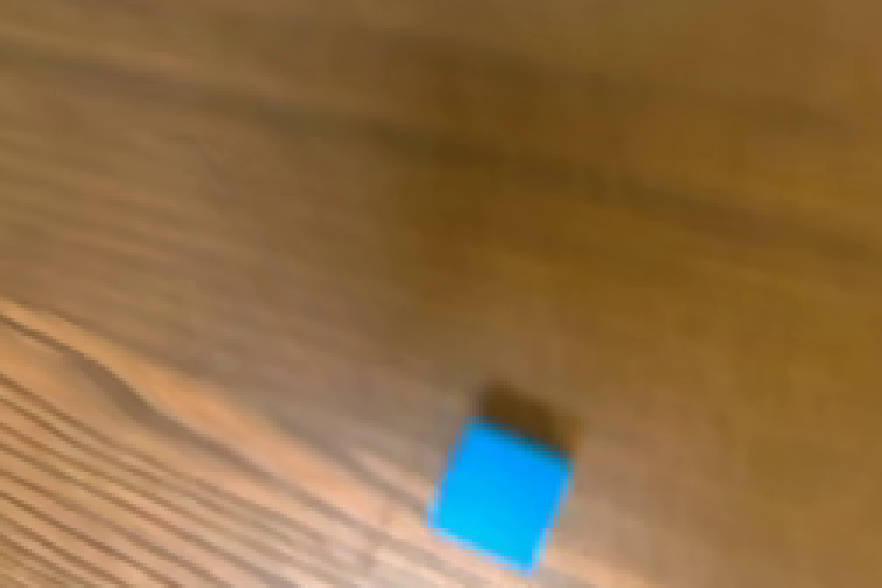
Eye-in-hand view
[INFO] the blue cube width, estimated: 26mm.
